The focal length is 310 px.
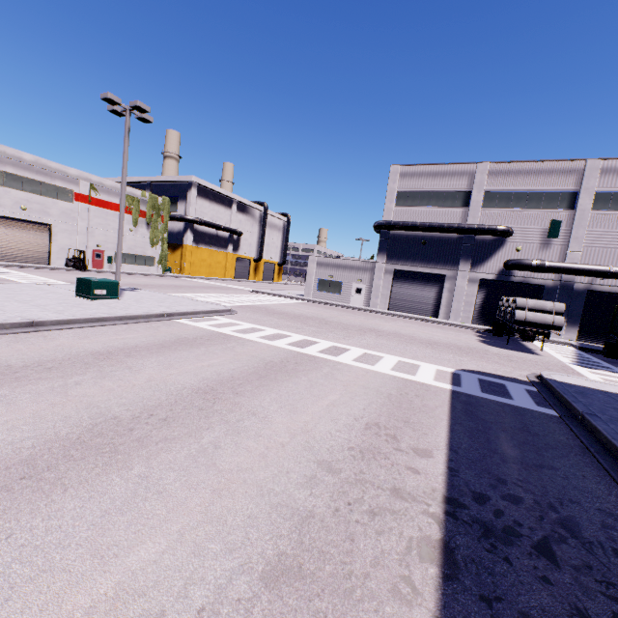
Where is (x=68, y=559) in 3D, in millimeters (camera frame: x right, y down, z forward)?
(-2200, 2289, 2822)

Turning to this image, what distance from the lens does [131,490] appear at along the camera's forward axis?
12.3ft

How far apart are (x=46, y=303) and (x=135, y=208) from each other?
33.7 meters

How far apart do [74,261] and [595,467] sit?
42.9 metres

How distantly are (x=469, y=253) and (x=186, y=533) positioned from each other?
3167cm

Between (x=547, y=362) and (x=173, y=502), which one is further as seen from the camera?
(x=547, y=362)

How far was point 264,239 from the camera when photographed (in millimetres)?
66188

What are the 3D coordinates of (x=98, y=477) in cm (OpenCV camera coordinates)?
(-264, 212, 388)

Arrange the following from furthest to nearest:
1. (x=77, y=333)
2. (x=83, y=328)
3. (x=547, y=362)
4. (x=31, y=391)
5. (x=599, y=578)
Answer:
(x=547, y=362) > (x=83, y=328) > (x=77, y=333) > (x=31, y=391) > (x=599, y=578)

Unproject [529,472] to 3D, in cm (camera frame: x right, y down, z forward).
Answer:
(378, 281, 530)

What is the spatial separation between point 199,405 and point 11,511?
10.2 ft

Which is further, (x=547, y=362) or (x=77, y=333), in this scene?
(x=547, y=362)

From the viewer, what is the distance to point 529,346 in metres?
21.4

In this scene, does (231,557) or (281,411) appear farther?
(281,411)

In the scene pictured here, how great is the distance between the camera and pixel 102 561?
112 inches

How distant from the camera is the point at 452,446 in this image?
19.2 ft

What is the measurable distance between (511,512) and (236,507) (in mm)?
3710

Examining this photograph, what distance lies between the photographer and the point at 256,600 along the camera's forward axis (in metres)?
2.69

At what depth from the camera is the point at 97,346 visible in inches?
357

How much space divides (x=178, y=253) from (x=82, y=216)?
1660 cm

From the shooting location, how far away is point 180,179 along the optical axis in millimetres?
49562

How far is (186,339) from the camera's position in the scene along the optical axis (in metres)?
11.2

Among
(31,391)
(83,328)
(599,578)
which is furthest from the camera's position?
(83,328)
